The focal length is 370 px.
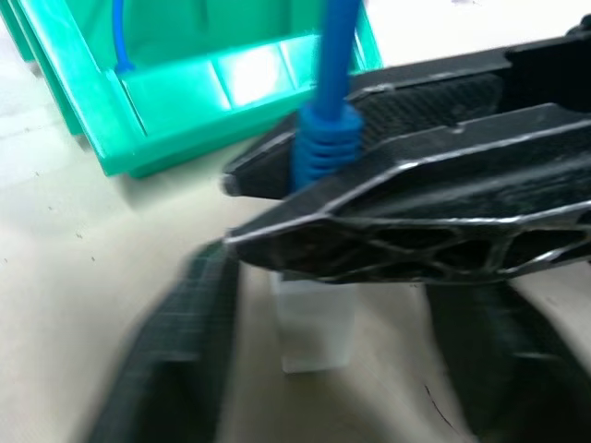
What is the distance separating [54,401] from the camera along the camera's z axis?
0.294 ft

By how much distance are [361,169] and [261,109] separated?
97 mm

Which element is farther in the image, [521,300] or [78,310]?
[78,310]

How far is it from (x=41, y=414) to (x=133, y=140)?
0.085 meters

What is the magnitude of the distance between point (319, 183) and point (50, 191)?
0.127 m

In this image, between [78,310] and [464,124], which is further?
[78,310]

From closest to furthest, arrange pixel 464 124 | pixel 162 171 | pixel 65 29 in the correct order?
1. pixel 464 124
2. pixel 65 29
3. pixel 162 171

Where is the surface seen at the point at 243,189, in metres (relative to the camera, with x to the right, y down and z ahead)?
(-0.011, -0.007, 0.079)

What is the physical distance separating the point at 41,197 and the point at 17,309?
0.051 m

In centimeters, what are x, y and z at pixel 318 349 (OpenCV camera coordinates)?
(0.6, 3.3, 9.4)

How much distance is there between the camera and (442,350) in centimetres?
7.9

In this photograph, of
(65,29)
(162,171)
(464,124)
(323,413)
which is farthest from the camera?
(162,171)

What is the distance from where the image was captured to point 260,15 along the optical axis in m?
0.195

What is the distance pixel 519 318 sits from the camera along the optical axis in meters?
0.062

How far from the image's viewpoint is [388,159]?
57mm

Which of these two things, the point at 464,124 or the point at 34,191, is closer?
the point at 464,124

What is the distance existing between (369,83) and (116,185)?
11.3 centimetres

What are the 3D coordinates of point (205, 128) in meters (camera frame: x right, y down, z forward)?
(-0.034, -0.035, 0.137)

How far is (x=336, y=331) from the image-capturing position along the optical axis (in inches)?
3.58

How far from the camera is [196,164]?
0.515 ft

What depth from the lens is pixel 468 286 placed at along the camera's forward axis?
0.219 feet

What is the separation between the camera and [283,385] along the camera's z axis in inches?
3.73

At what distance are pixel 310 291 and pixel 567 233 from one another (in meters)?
0.050
